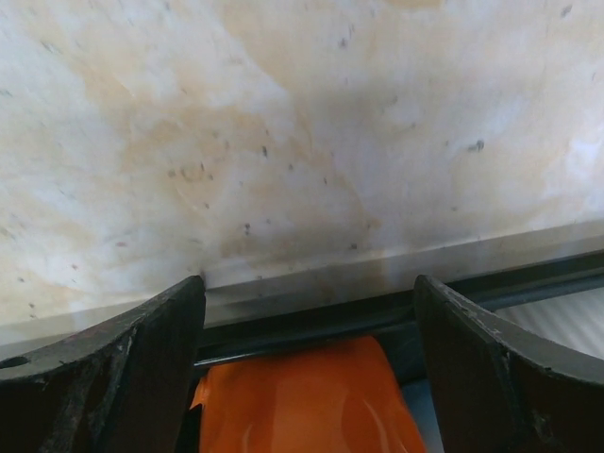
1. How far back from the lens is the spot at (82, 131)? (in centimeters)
11.2 cm.
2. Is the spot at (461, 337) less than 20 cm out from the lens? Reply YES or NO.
YES
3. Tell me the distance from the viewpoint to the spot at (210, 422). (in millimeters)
Its depth is about 142 mm.
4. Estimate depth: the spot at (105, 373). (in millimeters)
Approximately 79 mm.
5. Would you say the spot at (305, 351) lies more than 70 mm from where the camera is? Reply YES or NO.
YES
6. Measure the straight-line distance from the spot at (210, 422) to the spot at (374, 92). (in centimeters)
About 12.2 cm.
